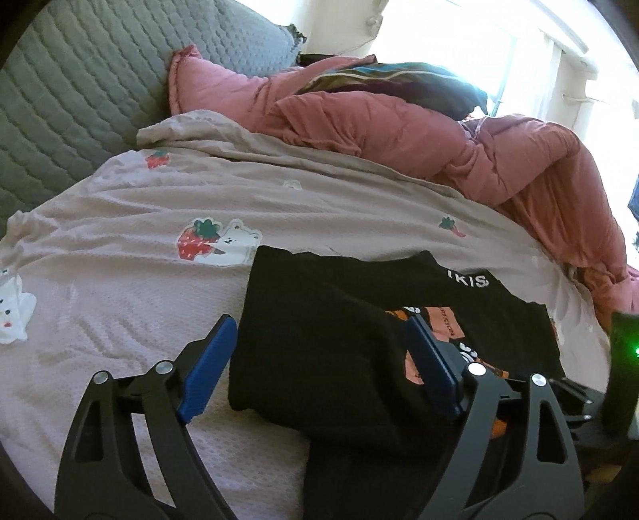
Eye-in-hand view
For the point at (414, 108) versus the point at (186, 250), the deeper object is the point at (414, 108).
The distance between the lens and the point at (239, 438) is 114 mm.
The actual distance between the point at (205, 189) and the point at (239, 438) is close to 310 mm.
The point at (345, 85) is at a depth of 490 mm.
